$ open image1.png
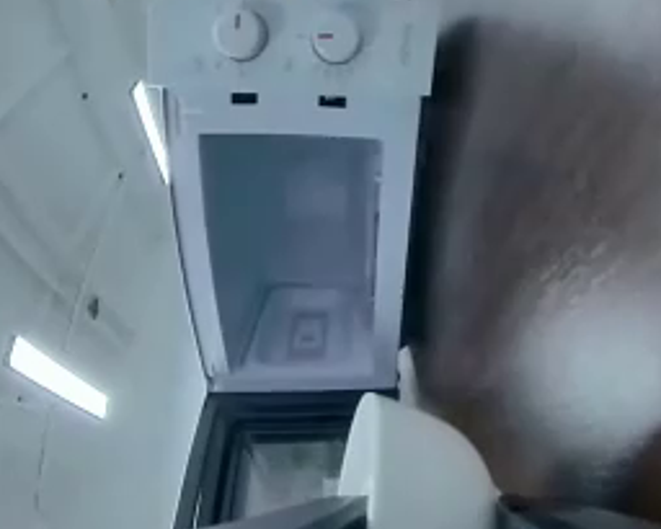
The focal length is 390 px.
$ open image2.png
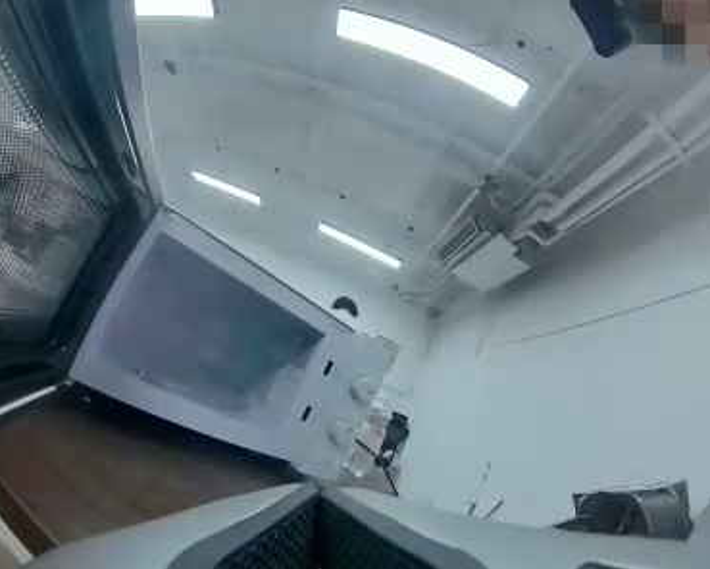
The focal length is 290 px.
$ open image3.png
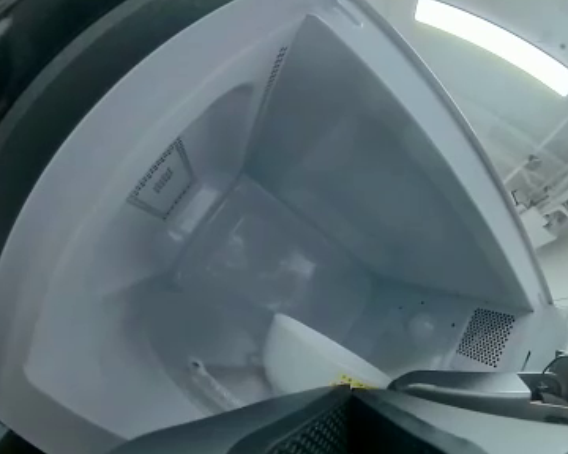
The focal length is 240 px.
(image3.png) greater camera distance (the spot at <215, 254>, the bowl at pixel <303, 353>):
The spot at <215, 254>
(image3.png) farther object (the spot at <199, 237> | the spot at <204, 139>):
The spot at <199, 237>
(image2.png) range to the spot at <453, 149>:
2.780 m
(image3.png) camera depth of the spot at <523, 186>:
1.861 m
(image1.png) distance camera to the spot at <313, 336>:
0.599 m
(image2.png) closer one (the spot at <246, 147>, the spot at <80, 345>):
The spot at <80, 345>
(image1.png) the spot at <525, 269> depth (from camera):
0.165 m
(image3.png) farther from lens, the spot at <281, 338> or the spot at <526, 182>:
The spot at <526, 182>
